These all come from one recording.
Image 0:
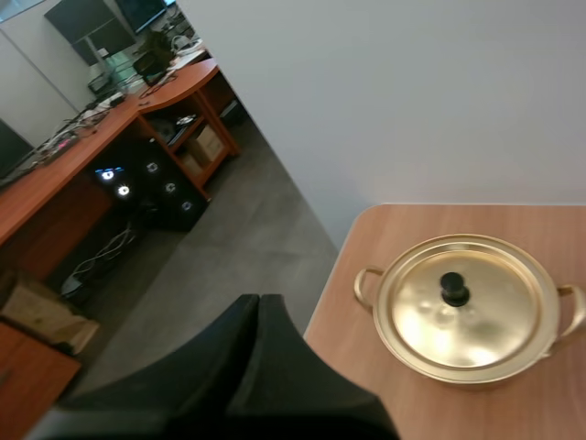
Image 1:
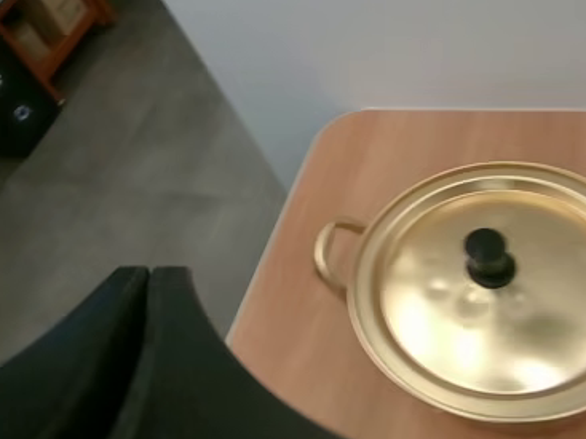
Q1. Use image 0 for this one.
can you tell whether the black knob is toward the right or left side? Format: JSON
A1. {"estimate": "right"}

